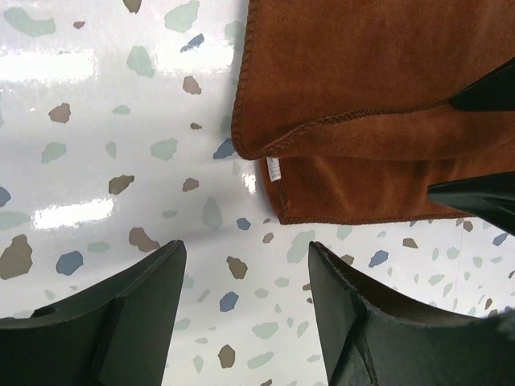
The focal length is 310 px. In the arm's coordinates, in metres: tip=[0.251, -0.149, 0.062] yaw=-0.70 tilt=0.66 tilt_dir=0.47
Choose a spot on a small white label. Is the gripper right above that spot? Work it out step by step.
Small white label: at (274, 168)
Where the gripper would land: (224, 215)
Error right in the picture ≈ 0.028 m
Error up in the picture ≈ 0.030 m
Picture right, in the arm's axes = (cos(yaw), sin(yaw)) = (cos(-0.70), sin(-0.70)) = (0.765, -0.644)
Picture up, in the arm's axes = (-sin(yaw), cos(yaw)) = (0.644, 0.765)
Move = error right × picture right + error up × picture up = 0.028 × (0.765, -0.644) + 0.030 × (0.644, 0.765) = (0.041, 0.005) m
Goal = tip + move = (0.251, -0.149) + (0.041, 0.005) = (0.292, -0.144) m
Length of the move = √(0.041² + 0.005²) = 0.041 m
Lined up (within 0.02 m)? 0.041 ≥ 0.02, so no
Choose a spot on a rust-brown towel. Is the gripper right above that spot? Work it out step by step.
Rust-brown towel: at (348, 84)
Where the gripper would land: (224, 215)
Error right in the picture ≈ 0.076 m
Error up in the picture ≈ 0.080 m
Picture right, in the arm's axes = (cos(yaw), sin(yaw)) = (cos(-0.70), sin(-0.70)) = (0.765, -0.644)
Picture up, in the arm's axes = (-sin(yaw), cos(yaw)) = (0.644, 0.765)
Move = error right × picture right + error up × picture up = 0.076 × (0.765, -0.644) + 0.080 × (0.644, 0.765) = (0.110, 0.012) m
Goal = tip + move = (0.251, -0.149) + (0.110, 0.012) = (0.361, -0.137) m
Length of the move = √(0.110² + 0.012²) = 0.111 m
Lined up (within 0.02 m)? 0.111 ≥ 0.02, so no
